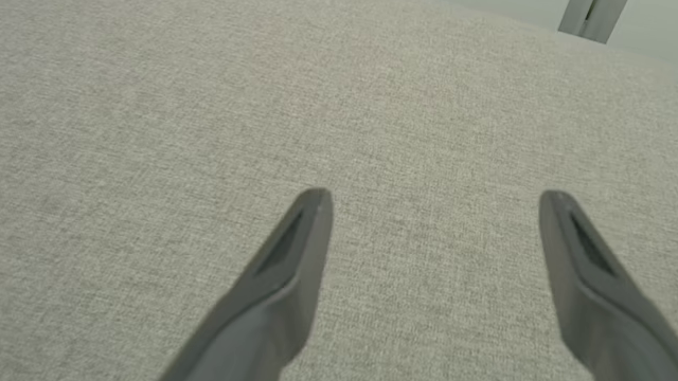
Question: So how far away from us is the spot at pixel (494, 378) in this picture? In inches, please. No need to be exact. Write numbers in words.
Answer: Seven inches.

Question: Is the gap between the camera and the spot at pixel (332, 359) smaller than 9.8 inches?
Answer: Yes.

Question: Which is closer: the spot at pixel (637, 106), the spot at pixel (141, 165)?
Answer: The spot at pixel (141, 165).

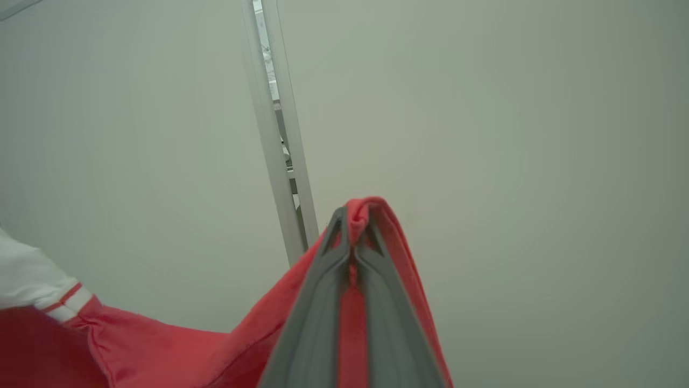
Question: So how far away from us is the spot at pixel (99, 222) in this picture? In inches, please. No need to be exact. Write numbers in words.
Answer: Twenty-seven inches.

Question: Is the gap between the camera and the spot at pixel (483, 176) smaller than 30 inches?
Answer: Yes.

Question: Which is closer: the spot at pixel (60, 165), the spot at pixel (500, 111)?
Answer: The spot at pixel (500, 111).

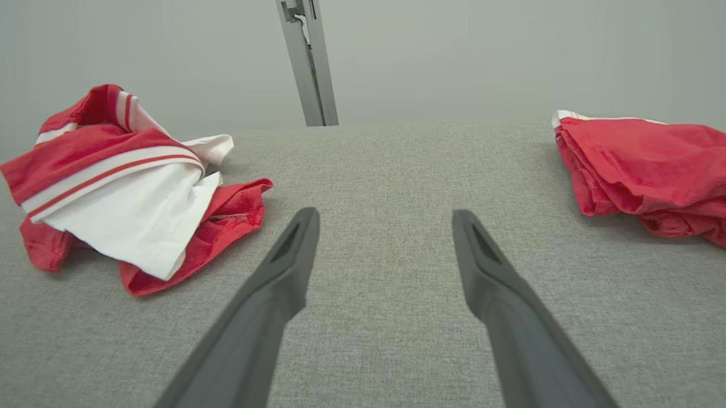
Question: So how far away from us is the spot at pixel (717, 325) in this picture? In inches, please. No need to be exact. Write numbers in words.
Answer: Seven inches.

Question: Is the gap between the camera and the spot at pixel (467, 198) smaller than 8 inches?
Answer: No.

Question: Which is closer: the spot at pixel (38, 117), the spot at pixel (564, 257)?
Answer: The spot at pixel (564, 257).

